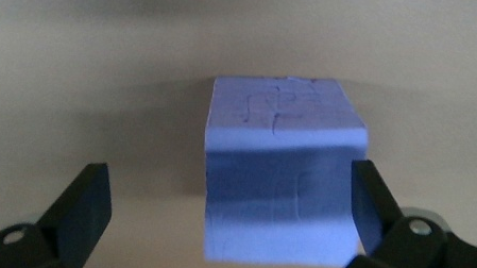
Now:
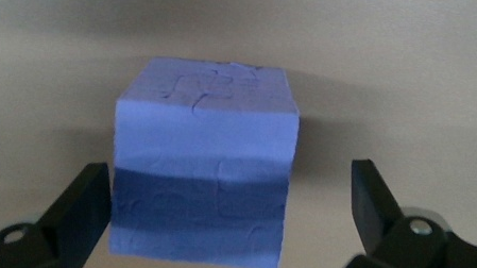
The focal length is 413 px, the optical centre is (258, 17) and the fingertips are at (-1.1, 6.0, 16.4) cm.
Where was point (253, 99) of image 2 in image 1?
[322, 115]
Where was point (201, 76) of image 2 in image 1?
[267, 94]
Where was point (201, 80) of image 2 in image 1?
[268, 98]
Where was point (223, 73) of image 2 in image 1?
[285, 89]
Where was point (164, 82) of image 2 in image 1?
[237, 104]
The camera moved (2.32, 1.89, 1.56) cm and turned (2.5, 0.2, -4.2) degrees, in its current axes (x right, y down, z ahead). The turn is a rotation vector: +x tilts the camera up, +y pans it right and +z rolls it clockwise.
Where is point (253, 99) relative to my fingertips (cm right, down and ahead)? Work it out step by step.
Same point in image 1: (322, 115)
Lens distortion: small
Corrected for the turn = (322, 115) rotated by (-2.5, -0.2, 4.2) degrees = (313, 139)
Shift in x = 313 - 253 = 60 px
Pixels from centre = 313 - 258 = 55 px
Depth = (focal length * move right - pixels from centre * move ahead) / shift = (413 * 2.32 - 55 * 1.56) / 60 = (958.16 - 85.8) / 60 = 872.36 / 60 = 14.5 cm
Right of the camera = (x - centre x) * depth / focal length = (253 - 258) * 14.5 / 413 = -0.2 cm
Down from the camera = (y - centre y) * depth / focal length = (99 - 17) * 14.5 / 413 = 2.9 cm
From the fingertips = (right, down, depth) - fingertips = (-0.2, 2.9, 14.5) - (-1.1, 6.0, 16.4) = (0.9, -3.1, -1.9) cm
If I closed now, would that point be between the fingertips? no
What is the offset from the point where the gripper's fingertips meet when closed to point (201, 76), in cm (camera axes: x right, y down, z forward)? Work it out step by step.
Same point in image 1: (267, 94)
Lens distortion: small
Corrected for the turn = (267, 94) rotated by (-2.5, -0.2, 4.2) degrees = (259, 113)
Shift in x = 259 - 201 = 58 px
Pixels from centre = 259 - 258 = 1 px
Depth = (focal length * move right - pixels from centre * move ahead) / shift = (413 * 2.32 - 1 * 1.56) / 58 = (958.16 - 1.56) / 58 = 956.6 / 58 = 16.5 cm
Right of the camera = (x - centre x) * depth / focal length = (201 - 258) * 16.5 / 413 = -2.3 cm
Down from the camera = (y - centre y) * depth / focal length = (76 - 17) * 16.5 / 413 = 2.4 cm
From the fingertips = (right, down, depth) - fingertips = (-2.3, 2.4, 16.5) - (-1.1, 6.0, 16.4) = (-1.2, -3.6, 0.1) cm
If I closed now, would that point be between the fingertips? no
